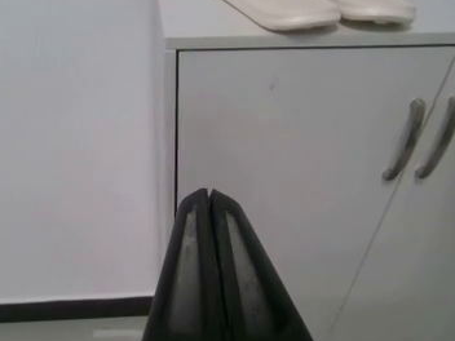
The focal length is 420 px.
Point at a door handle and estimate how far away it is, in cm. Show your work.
Pixel: (418, 105)
Edge pixels: (391, 180), (422, 100)
Size in the image = √((422 − 391)² + (180 − 100)²) = 86 px
Physical size ≈ 8.4 cm
Depth = focal length × physical size ÷ size in the image = 420 × 8.4 ÷ 86 = 41.0 cm
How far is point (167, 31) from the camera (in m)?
0.32
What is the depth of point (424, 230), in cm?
50.6
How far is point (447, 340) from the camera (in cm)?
68.8
